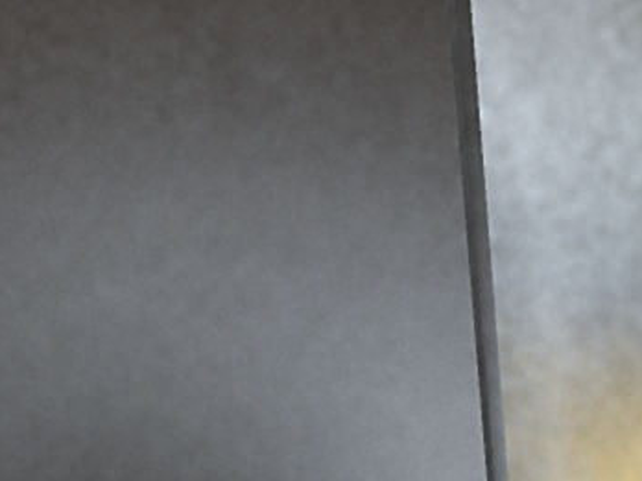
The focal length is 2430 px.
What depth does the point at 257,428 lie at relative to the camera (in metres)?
0.559

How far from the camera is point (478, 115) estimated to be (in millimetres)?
508

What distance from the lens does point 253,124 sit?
1.728 feet

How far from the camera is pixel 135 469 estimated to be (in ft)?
1.895

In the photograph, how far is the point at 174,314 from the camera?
21.86 inches

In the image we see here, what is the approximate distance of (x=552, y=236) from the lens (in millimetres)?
557

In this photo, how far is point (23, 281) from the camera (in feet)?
1.867
